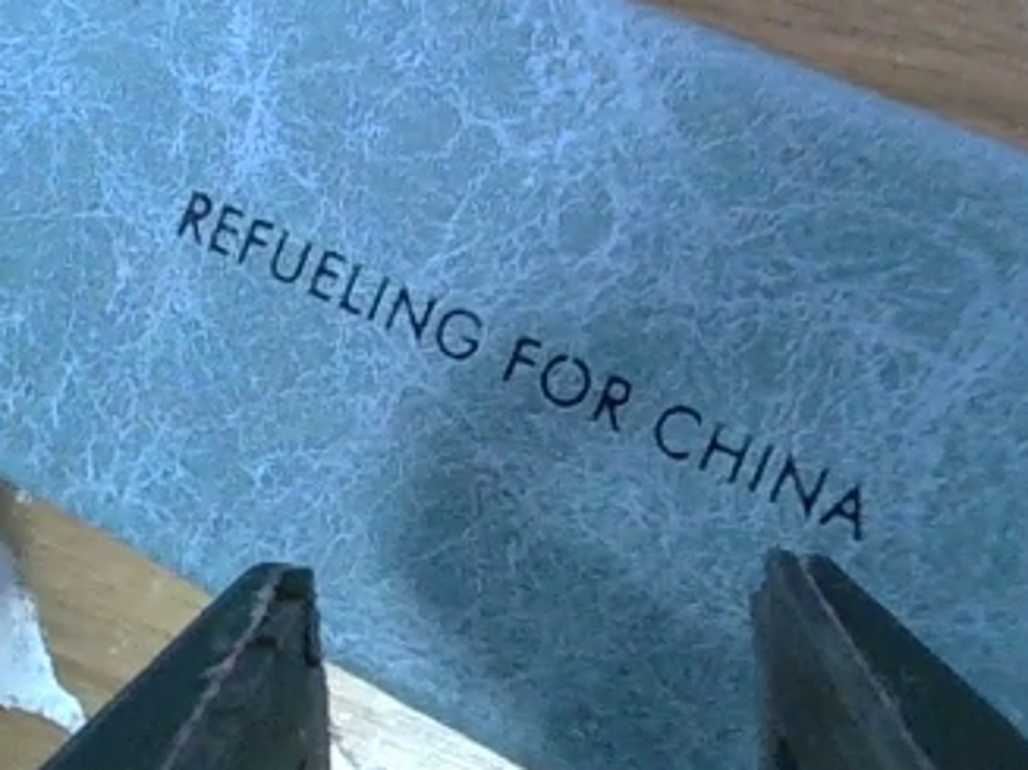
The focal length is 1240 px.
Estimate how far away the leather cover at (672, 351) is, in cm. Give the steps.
Real size: about 6.4 cm
Opposite edges: (513, 759), (786, 63)
Size in pixels = sqrt((786 - 513)^2 + (759 - 63)^2) = 748 px
Depth = focal length * real size / size in pixels = 1240 * 6.4 / 748 = 10.6 cm
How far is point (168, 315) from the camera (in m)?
0.11
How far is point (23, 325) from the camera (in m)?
0.12
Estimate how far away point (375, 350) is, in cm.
10.9
